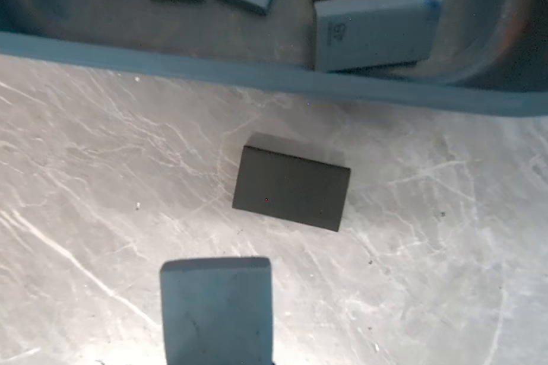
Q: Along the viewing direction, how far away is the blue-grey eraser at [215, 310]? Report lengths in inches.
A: approximately 3.4 inches
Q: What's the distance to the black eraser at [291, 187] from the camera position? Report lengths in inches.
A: approximately 6.4 inches
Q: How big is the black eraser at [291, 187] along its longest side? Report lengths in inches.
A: approximately 1.7 inches
